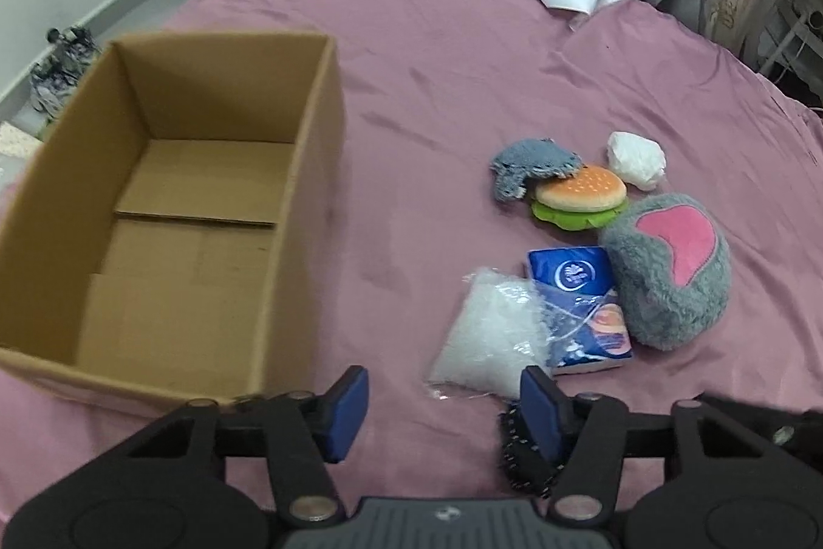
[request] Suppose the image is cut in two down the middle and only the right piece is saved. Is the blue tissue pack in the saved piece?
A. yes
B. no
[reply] A.
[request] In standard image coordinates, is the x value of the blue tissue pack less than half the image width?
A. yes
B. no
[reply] B.
